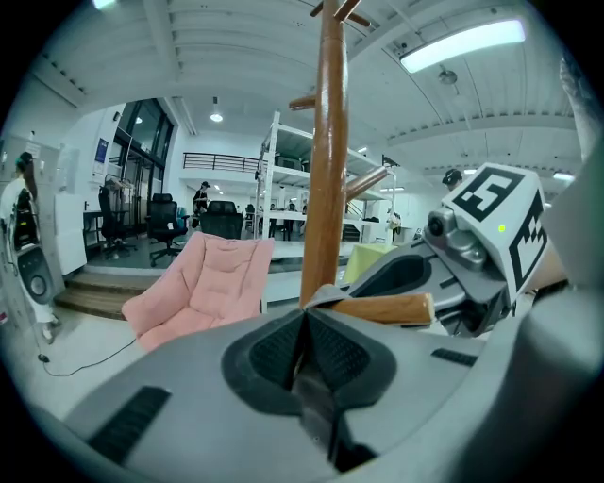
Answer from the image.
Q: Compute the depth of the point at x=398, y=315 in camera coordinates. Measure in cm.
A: 7.0 cm, roughly.
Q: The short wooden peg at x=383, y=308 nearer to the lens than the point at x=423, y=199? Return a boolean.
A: true
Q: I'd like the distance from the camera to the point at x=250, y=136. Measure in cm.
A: It's about 538.0 cm away.
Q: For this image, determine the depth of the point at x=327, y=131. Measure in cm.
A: About 9.5 cm from the camera.
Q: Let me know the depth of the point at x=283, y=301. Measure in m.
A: The depth is 1.486 m.
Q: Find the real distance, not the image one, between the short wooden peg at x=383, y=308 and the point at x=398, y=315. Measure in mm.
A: Around 11 mm, point to point.
